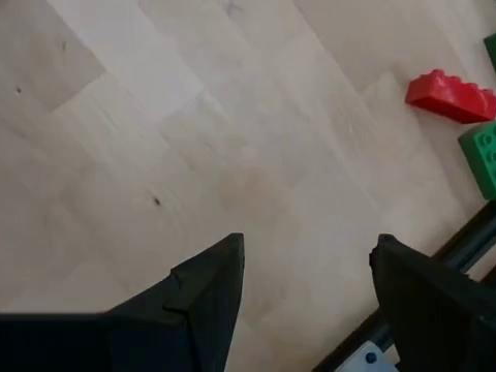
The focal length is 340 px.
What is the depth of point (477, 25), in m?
0.291
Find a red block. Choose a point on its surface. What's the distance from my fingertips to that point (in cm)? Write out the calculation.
Where the fingertips would meet: at (310, 246), depth ≈ 10.9 cm
Red block: at (444, 96), depth ≈ 25.5 cm
Forward = object depth - fingertip depth = 25.5 - 10.9 = 14.6 cm
Right of the fingertips ≈ 11.7 cm
Down from the fingertips ≈ -8.9 cm
Total distance = √(forward² + right² + down²) = √(14.6² + 11.7² + (-8.9)²) = 20.7 cm
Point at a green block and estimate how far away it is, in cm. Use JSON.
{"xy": [488, 148], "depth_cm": 28.0}
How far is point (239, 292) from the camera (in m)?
0.096
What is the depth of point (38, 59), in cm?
22.4
